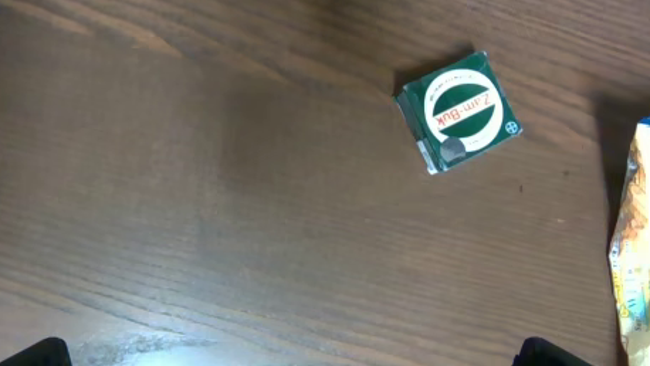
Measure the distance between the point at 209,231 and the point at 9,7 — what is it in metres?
0.198

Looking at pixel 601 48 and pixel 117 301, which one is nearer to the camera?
pixel 117 301

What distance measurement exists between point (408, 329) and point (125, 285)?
0.630ft

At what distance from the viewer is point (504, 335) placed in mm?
331

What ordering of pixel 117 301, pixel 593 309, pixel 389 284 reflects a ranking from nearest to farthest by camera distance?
pixel 117 301, pixel 389 284, pixel 593 309

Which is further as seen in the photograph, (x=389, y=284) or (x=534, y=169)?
(x=534, y=169)

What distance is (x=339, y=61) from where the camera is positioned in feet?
1.080

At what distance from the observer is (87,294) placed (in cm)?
28.1

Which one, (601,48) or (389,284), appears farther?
(601,48)

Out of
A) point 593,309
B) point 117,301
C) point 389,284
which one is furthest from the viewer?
point 593,309

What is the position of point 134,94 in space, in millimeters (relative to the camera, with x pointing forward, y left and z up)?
(300, 127, 59)

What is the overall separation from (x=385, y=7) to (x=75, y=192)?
0.249 metres

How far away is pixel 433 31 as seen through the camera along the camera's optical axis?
345 millimetres

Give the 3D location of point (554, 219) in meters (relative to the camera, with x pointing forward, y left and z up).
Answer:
(0.348, -0.166, -0.027)

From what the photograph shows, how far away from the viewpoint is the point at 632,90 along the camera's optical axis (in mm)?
371

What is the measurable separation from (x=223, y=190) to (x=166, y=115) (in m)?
0.063

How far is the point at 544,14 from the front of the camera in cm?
36.4

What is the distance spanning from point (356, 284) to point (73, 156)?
0.207 meters

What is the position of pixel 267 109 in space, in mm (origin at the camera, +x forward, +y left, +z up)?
(316, 40, 50)

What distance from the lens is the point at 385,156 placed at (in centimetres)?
32.8

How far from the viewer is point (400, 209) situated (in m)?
0.327

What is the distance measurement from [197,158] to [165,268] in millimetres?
76

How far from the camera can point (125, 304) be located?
0.285m
